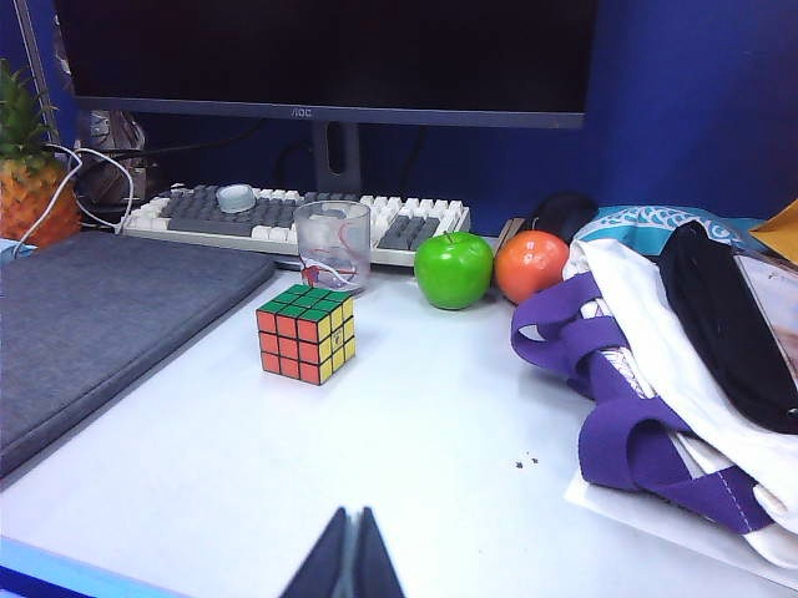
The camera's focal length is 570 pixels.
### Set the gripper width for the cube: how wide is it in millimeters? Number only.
79

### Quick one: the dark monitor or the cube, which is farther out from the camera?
dark monitor

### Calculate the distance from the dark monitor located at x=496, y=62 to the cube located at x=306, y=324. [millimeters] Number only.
335

